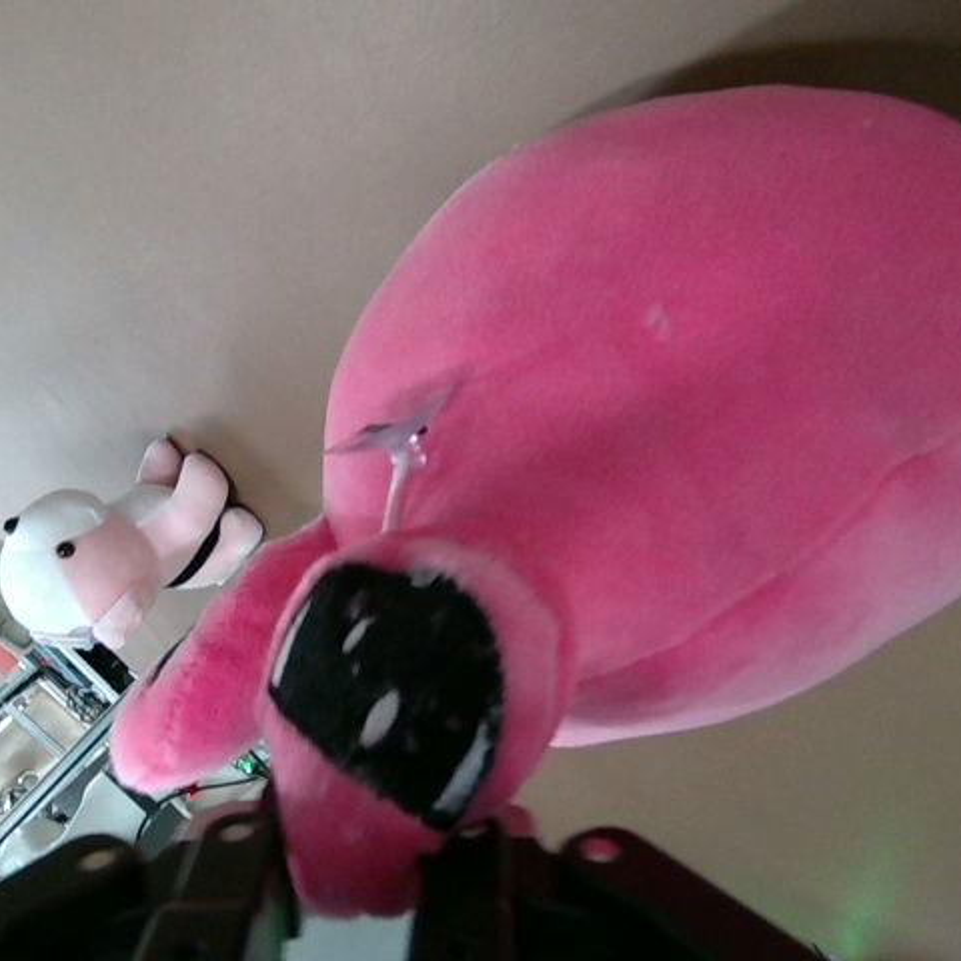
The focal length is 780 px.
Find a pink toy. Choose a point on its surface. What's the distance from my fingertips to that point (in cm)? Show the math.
Where the fingertips would meet: at (368, 765), depth ≈ 16.4 cm
Pink toy: at (87, 565), depth ≈ 52.8 cm
Forward = object depth − fingertip depth = 52.8 − 16.4 = 36.4 cm
Right of the fingertips ≈ -21.6 cm
Down from the fingertips ≈ -0.4 cm
Distance = √(forward² + right² + down²) = √(36.4² + (-21.6)² + (-0.4)²) = 42.3 cm
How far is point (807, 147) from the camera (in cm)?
14.4
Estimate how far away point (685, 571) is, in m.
0.135
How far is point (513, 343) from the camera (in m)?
0.147
